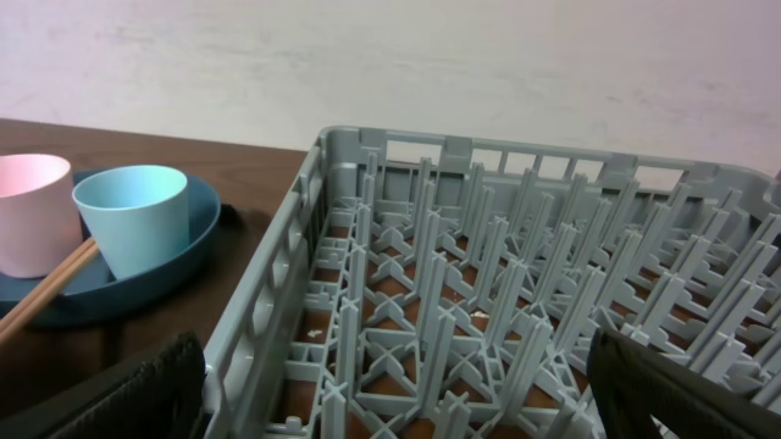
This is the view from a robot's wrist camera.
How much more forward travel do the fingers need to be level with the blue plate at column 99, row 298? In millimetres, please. 147 millimetres
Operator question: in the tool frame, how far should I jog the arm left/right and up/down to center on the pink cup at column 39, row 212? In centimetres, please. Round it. Left 26 centimetres; down 5 centimetres
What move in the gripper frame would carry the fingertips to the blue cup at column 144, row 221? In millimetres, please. Left 174 millimetres; down 48 millimetres; forward 182 millimetres
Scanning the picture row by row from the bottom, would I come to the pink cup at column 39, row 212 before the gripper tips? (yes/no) No
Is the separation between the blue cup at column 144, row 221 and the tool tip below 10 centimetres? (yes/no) No
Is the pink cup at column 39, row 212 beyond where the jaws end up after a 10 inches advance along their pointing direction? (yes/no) No
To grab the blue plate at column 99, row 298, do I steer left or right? Left
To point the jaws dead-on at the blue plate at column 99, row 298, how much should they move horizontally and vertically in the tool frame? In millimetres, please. Left 197 millimetres; down 90 millimetres
